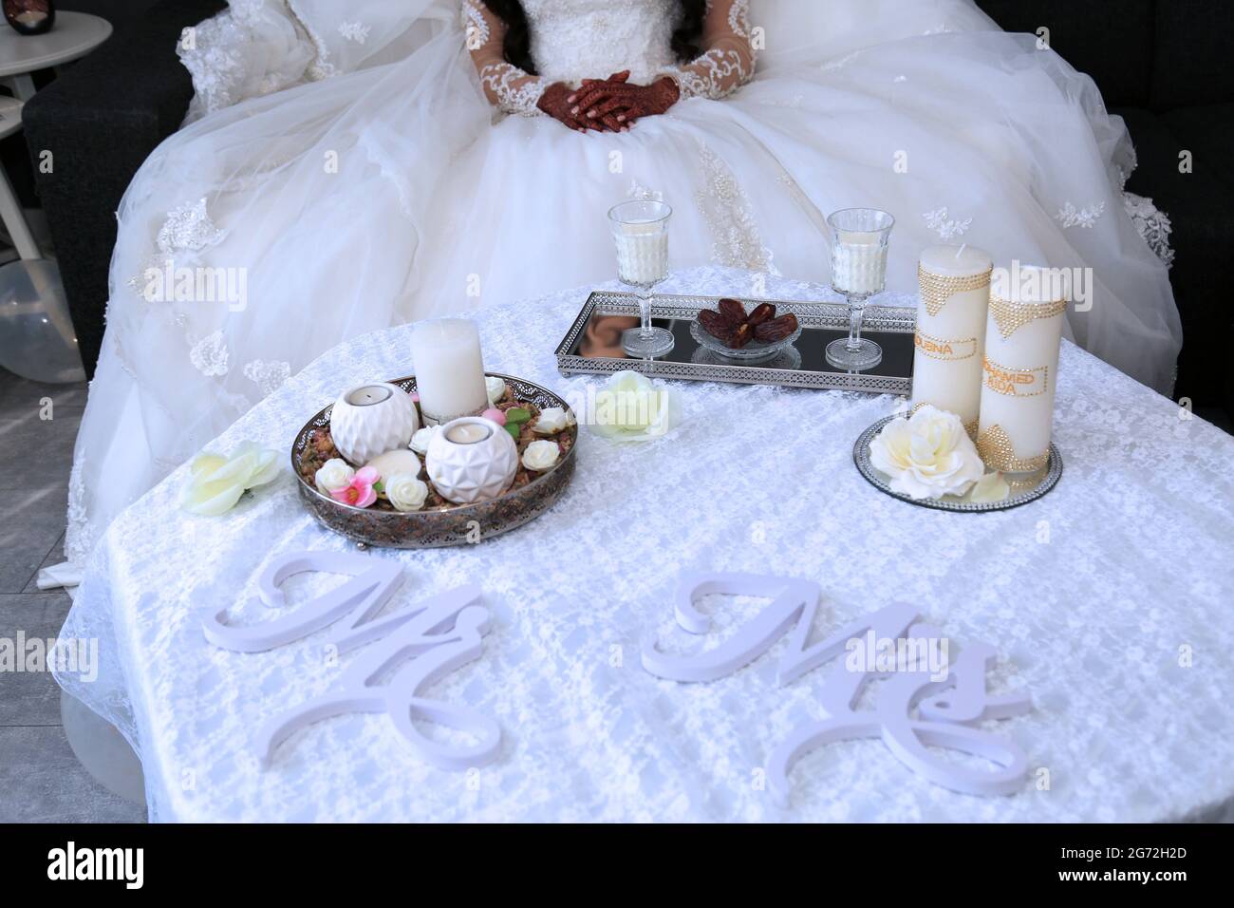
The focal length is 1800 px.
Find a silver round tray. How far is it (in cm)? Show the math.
Position in the image: (439, 518)
Edge pixels: (311, 513), (572, 471)
Size in the image = sqrt((572 - 311)^2 + (513 - 471)^2) = 264 px
Actual size: about 24.3 cm
Depth = focal length * actual size / size in the image = 1800 * 24.3 / 264 = 165.7 cm
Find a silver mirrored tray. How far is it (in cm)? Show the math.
Position in the image: (715, 367)
Edge pixels: (564, 337), (912, 352)
Size in the image = sqrt((912 - 564)^2 + (352 - 337)^2) = 348 px
Actual size: about 37.9 cm
Depth = focal length * actual size / size in the image = 1800 * 37.9 / 348 = 196.0 cm
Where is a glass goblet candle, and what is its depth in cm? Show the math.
Position in the image: (858, 278)
Edge pixels: (852, 368), (863, 208)
Size in the image = sqrt((863 - 852)^2 + (368 - 208)^2) = 160 px
Actual size: about 16.8 cm
Depth = focal length * actual size / size in the image = 1800 * 16.8 / 160 = 189.0 cm
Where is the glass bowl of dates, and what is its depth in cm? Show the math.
Position in the image: (744, 331)
Edge pixels: (690, 329), (800, 332)
Size in the image = sqrt((800 - 690)^2 + (332 - 329)^2) = 110 px
Actual size: about 11.8 cm
Depth = focal length * actual size / size in the image = 1800 * 11.8 / 110 = 193.1 cm
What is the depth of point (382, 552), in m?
1.654
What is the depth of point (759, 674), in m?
1.497
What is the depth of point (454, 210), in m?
2.506
